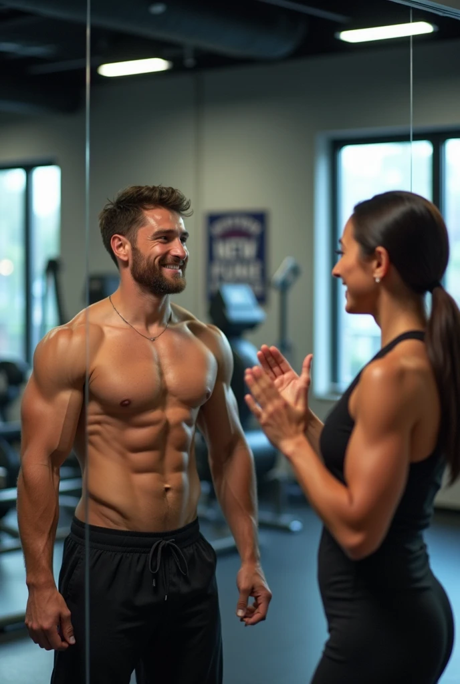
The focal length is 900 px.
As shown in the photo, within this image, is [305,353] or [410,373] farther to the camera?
[305,353]

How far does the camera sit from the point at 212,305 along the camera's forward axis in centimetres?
427

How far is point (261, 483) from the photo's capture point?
16.4 ft

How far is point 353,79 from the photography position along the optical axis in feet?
13.7

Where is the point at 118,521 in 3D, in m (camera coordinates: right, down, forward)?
(-0.25, 0.40, 2.00)

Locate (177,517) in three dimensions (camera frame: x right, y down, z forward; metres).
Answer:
(-0.12, 0.40, 2.06)

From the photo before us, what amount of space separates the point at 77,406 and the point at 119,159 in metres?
1.01

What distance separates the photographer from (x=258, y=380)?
158 centimetres

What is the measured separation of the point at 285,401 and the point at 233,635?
1.87 metres

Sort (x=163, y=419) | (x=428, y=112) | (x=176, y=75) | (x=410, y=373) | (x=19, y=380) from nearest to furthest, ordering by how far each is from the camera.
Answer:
(x=410, y=373) < (x=163, y=419) < (x=19, y=380) < (x=428, y=112) < (x=176, y=75)

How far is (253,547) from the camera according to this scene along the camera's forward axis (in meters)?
2.19

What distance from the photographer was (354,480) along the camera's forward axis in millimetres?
1433

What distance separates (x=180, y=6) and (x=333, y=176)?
1.13 metres

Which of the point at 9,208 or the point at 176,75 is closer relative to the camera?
the point at 9,208

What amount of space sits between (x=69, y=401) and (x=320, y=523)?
9.68 ft

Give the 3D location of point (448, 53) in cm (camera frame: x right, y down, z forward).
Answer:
(72, -95, 297)

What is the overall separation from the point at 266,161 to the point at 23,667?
278cm

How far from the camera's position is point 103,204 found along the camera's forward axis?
8.11 ft

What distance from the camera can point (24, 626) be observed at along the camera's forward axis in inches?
121

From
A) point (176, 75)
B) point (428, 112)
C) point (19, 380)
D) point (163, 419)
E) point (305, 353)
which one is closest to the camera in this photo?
point (163, 419)

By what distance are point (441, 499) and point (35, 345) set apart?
2.42 metres

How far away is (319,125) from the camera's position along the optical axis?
4371mm

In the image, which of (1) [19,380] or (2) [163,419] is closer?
(2) [163,419]
